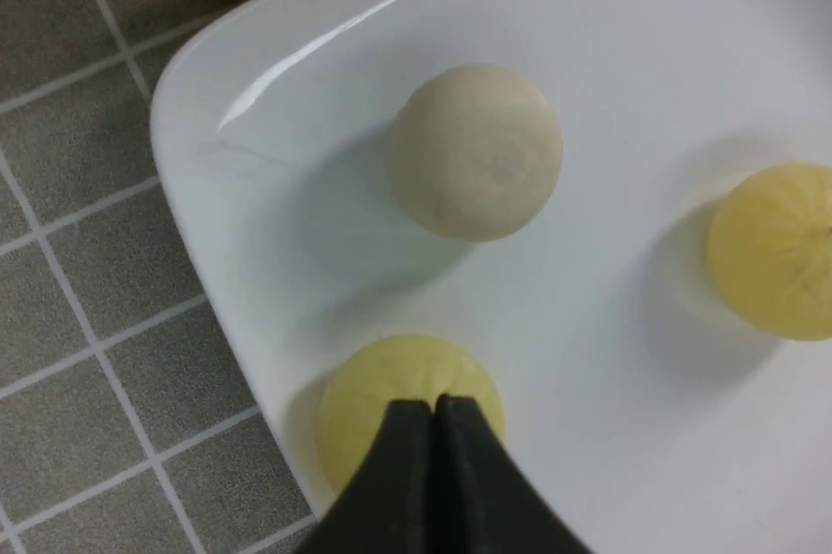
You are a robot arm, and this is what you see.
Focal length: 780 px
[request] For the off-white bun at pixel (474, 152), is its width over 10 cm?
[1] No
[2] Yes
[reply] [1] No
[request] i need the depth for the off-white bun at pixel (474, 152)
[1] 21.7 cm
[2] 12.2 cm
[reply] [1] 21.7 cm
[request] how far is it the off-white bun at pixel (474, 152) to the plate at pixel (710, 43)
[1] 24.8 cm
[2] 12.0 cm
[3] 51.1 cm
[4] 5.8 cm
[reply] [2] 12.0 cm
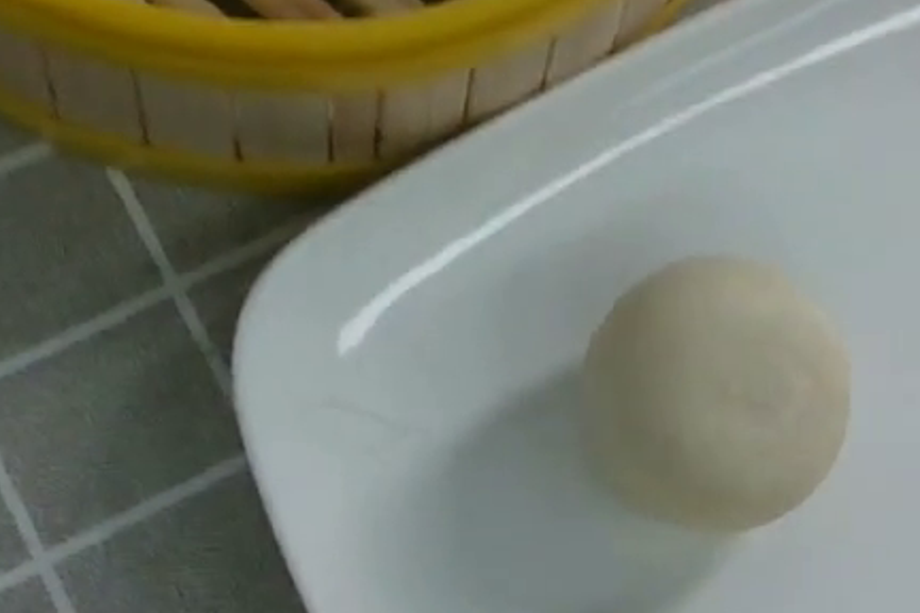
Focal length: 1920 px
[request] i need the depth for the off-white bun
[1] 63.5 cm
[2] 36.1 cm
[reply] [2] 36.1 cm
